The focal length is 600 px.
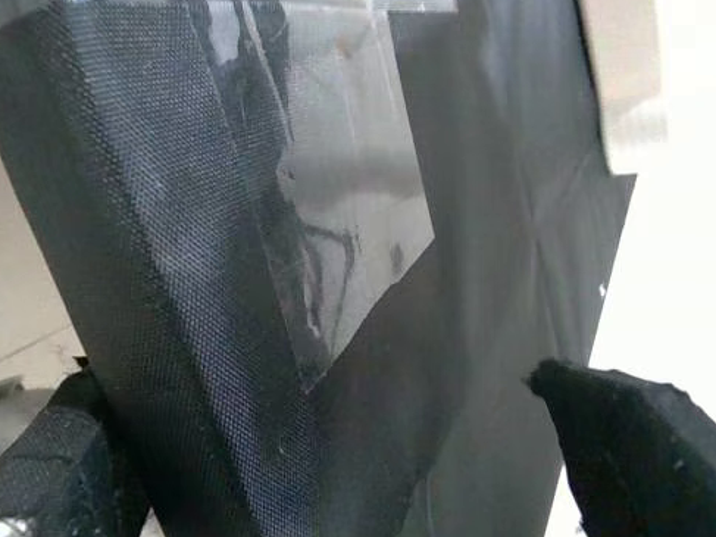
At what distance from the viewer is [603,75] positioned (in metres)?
0.365

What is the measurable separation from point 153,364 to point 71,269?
1.5 centimetres

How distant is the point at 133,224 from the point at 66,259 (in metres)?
0.011

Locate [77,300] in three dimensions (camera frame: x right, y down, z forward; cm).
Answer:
(-3.4, 0.4, 7.1)

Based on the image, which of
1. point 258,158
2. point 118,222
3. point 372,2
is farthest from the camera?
point 372,2

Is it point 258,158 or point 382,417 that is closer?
point 258,158

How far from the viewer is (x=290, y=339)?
8.6cm

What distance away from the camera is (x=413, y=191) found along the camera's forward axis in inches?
5.58

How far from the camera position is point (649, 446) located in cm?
7.6

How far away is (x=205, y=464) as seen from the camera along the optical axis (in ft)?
0.241

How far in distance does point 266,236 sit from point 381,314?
4.0 centimetres

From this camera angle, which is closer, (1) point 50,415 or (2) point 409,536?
(1) point 50,415

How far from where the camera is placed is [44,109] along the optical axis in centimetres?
6.4

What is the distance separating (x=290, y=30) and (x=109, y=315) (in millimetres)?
64

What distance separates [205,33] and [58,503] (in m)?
0.062

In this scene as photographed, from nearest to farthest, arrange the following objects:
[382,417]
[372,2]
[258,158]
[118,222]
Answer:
[118,222], [258,158], [382,417], [372,2]

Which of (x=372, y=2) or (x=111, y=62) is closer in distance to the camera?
(x=111, y=62)

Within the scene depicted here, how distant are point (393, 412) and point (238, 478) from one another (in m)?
0.045

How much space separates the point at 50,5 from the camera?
0.206ft

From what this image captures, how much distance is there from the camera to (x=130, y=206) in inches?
2.61

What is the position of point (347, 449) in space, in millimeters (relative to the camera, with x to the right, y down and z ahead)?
(-2, 30, 98)

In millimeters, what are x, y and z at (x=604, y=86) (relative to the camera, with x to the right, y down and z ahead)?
(146, -108, 367)

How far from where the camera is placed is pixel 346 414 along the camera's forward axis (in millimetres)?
100
